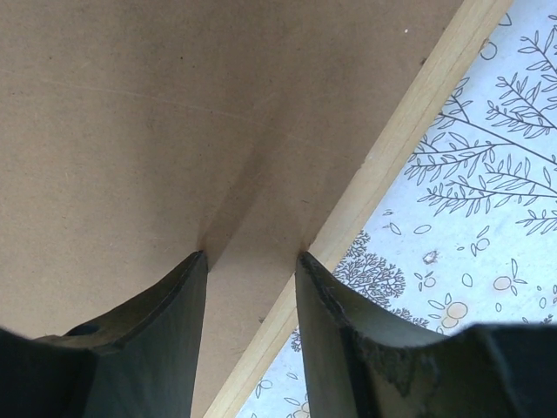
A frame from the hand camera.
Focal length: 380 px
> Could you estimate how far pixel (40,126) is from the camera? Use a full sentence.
The estimated depth of pixel (40,126) from the camera is 12.7 cm.
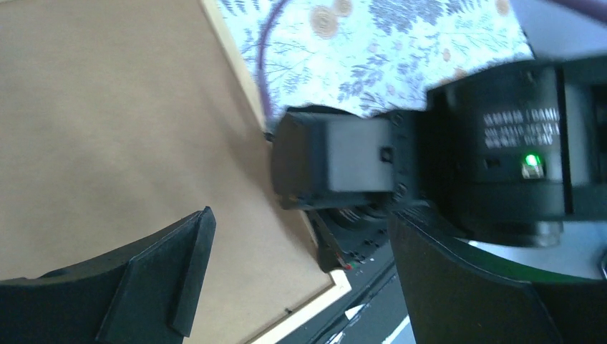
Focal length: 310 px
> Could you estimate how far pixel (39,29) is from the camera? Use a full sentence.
The estimated depth of pixel (39,29) from the camera is 27.6 cm.
